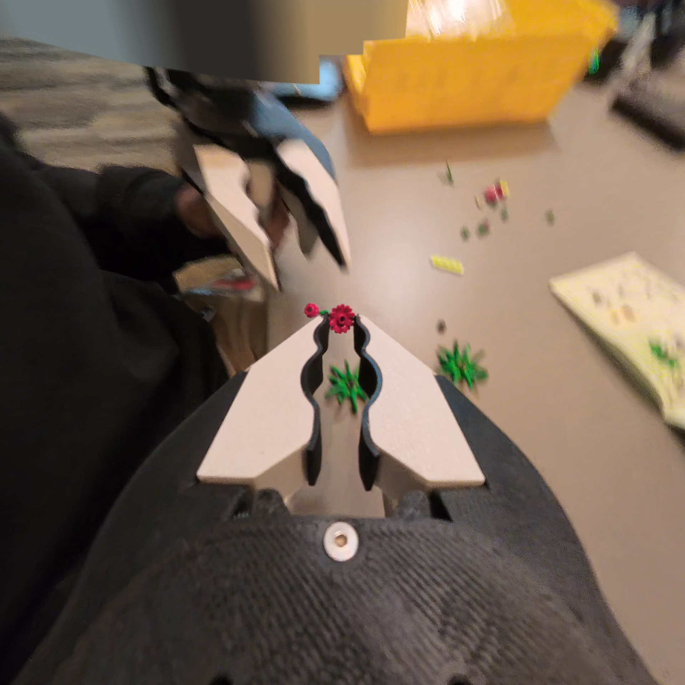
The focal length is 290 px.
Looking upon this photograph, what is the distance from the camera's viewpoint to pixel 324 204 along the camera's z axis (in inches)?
6.89

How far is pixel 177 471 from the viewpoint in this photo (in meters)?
0.065

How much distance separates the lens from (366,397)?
0.234 m

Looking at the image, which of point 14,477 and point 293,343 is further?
point 14,477

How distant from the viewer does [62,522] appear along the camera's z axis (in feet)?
0.464

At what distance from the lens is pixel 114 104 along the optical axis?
5.635 feet

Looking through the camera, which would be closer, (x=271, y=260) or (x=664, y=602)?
(x=271, y=260)

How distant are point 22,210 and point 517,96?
534 millimetres

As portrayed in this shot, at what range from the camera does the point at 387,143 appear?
1.276ft

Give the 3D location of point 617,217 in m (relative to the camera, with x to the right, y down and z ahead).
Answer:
(0.306, -0.140, 0.320)

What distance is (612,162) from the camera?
36.2 centimetres

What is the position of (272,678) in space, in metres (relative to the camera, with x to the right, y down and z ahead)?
(-0.009, 0.043, 0.037)

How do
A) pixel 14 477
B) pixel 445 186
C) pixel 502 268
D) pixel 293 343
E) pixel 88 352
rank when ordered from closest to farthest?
pixel 293 343
pixel 14 477
pixel 88 352
pixel 502 268
pixel 445 186

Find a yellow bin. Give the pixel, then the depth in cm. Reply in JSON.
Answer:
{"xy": [474, 74], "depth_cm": 35.2}

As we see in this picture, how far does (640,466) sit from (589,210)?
0.901 ft

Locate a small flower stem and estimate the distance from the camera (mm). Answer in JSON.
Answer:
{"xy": [340, 318], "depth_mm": 146}

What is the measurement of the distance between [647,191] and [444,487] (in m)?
0.482

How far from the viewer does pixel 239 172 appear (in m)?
0.171

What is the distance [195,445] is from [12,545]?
5.35 inches
